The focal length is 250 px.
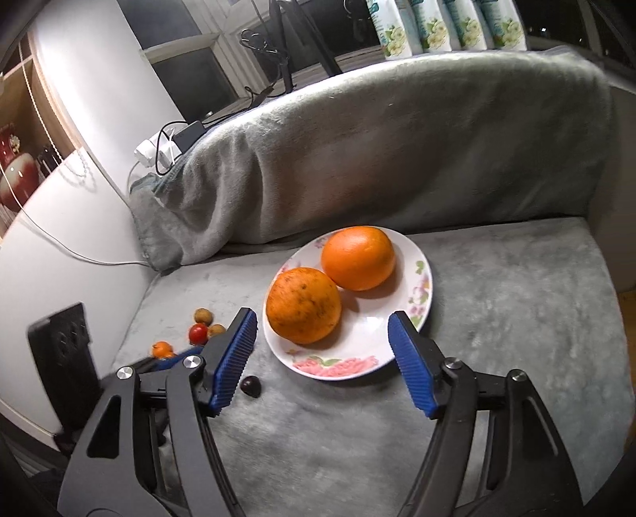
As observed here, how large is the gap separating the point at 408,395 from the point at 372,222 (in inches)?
8.06

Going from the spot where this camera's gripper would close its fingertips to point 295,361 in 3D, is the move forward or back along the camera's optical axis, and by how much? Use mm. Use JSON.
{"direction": "forward", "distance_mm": 80}

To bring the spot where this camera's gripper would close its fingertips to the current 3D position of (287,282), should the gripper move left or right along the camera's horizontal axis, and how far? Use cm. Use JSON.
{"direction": "left", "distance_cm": 3.0}

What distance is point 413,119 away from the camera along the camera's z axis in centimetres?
19.0

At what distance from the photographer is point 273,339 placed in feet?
0.772

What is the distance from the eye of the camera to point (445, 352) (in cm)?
18.1

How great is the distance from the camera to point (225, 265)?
0.410 meters

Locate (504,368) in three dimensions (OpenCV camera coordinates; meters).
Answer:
(0.154, 0.098, 0.144)

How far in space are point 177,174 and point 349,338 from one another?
326 mm

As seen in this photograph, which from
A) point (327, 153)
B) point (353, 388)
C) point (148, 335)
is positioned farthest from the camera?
point (148, 335)

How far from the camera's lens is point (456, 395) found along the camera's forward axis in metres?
0.057

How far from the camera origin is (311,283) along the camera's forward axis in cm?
21.5

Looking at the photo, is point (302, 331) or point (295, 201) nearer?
point (302, 331)

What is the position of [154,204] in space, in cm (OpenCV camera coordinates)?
(-33.3, -9.3, 40.5)

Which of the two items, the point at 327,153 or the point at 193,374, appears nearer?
the point at 193,374

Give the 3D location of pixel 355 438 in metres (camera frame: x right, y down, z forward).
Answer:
(0.029, 0.157, 0.159)

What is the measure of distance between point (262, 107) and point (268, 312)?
0.742 feet

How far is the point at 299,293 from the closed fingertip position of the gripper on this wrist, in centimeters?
8.1

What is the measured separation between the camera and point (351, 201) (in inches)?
10.99

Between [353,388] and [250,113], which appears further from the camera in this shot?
[250,113]

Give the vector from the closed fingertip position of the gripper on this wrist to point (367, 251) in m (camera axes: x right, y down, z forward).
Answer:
(0.041, -0.036, 0.091)

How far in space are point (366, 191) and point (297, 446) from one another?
27.1 cm

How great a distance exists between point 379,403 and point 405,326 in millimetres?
124

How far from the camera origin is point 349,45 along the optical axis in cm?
72.2

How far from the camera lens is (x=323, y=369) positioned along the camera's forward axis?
0.195 meters

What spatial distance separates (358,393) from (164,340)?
34.8 centimetres

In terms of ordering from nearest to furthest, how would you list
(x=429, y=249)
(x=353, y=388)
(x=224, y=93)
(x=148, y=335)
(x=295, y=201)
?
(x=353, y=388) < (x=429, y=249) < (x=295, y=201) < (x=148, y=335) < (x=224, y=93)
